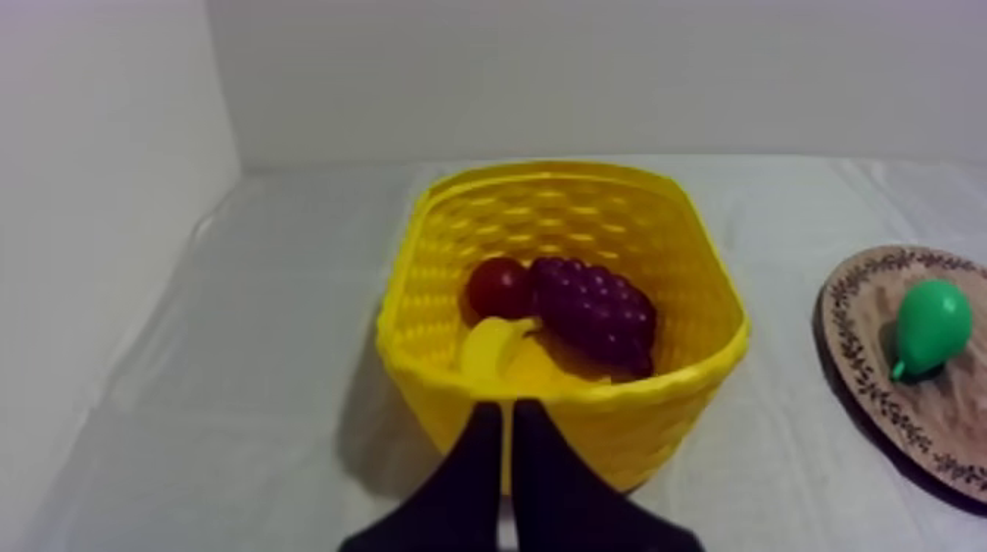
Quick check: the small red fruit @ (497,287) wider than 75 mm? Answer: no
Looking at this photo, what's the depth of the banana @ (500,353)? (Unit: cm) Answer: 37.2 cm
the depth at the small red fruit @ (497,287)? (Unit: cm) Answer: 40.7 cm
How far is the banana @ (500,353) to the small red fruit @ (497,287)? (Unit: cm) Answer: 5.6 cm
